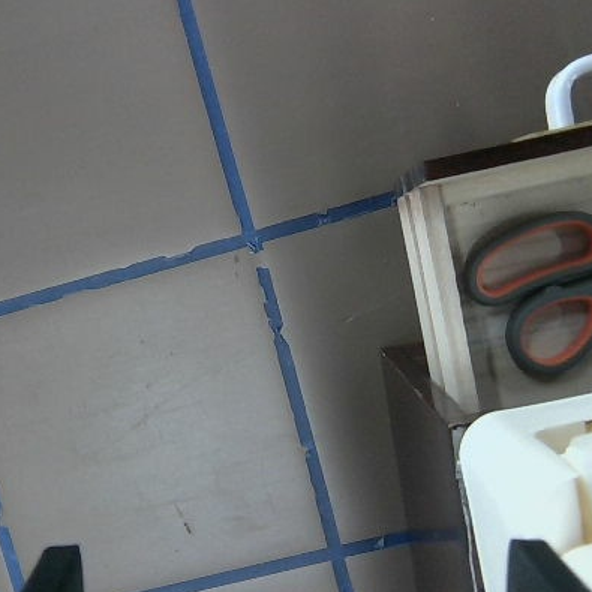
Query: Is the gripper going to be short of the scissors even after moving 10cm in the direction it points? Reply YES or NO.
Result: YES
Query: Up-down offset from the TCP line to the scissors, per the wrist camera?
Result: Up: 5.9cm
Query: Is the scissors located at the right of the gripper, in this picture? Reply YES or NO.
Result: YES
